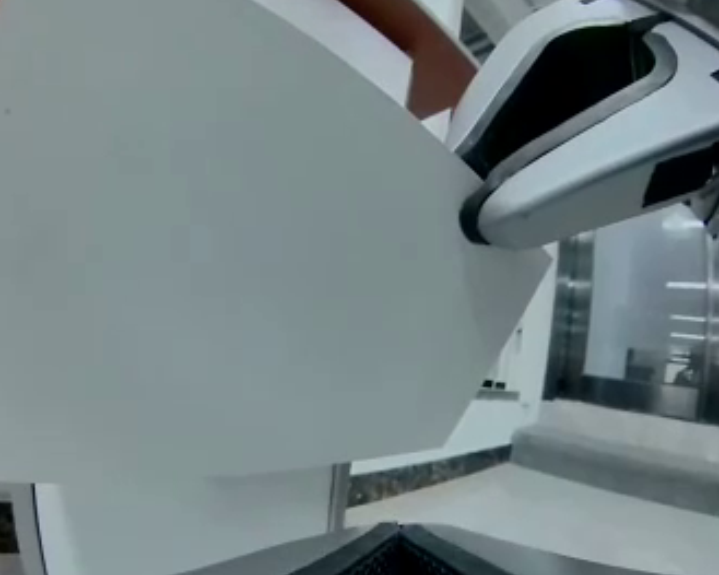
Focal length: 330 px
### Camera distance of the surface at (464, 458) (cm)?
Approximately 104.8 centimetres

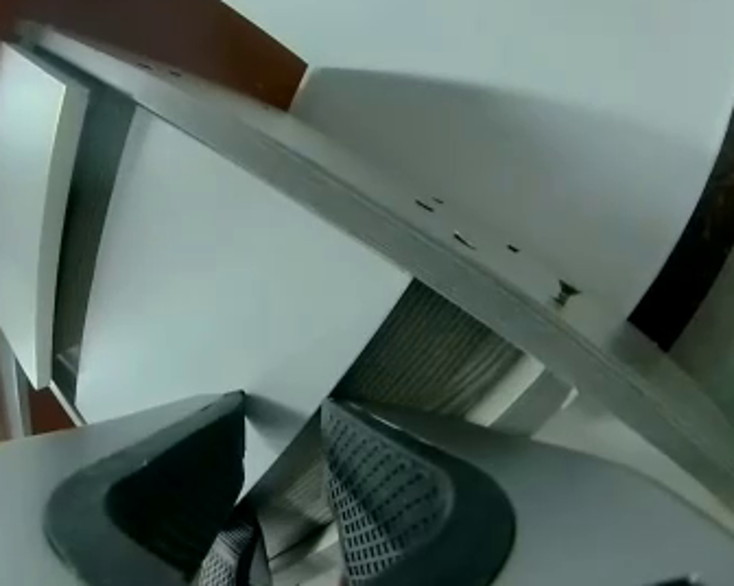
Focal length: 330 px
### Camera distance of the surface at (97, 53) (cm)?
Approximately 8.1 centimetres

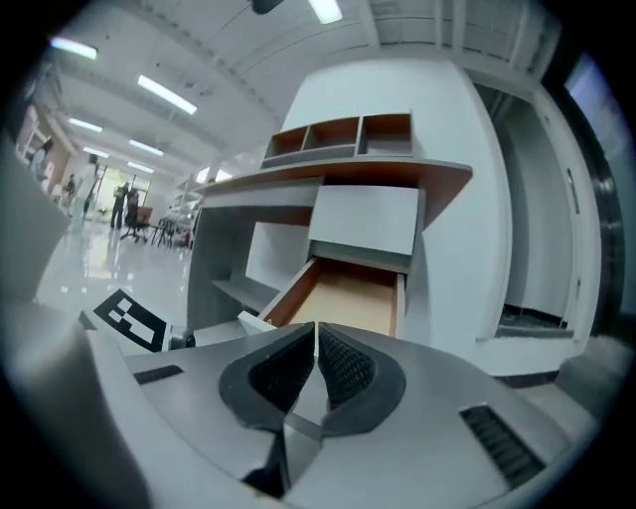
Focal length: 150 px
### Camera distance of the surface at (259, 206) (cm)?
Approximately 40.2 centimetres

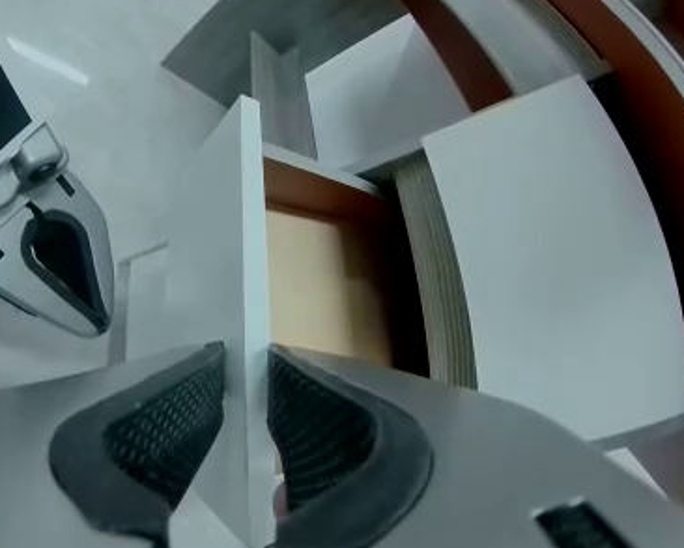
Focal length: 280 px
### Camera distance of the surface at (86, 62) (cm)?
Approximately 35.1 centimetres

